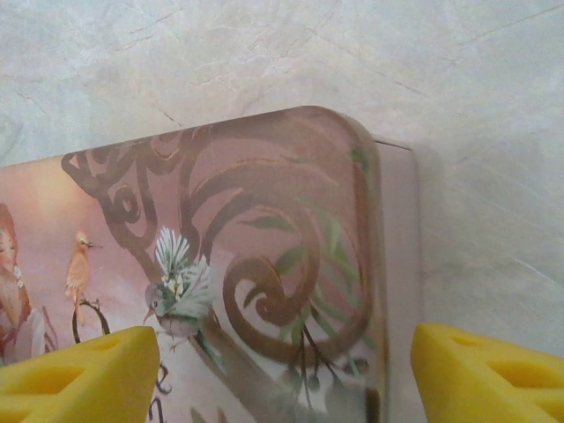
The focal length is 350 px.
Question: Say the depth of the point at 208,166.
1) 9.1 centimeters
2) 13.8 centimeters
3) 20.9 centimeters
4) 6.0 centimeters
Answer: 1

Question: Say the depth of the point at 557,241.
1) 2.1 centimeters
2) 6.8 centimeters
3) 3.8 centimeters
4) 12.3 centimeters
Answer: 4

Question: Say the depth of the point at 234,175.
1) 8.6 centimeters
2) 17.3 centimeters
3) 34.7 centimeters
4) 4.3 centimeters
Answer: 1

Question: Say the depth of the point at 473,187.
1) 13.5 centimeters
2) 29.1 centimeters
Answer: 1

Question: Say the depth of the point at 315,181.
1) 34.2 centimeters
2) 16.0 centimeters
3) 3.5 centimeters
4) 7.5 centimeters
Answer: 4

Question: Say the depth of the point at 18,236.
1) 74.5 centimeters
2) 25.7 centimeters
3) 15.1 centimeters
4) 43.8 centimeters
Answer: 3

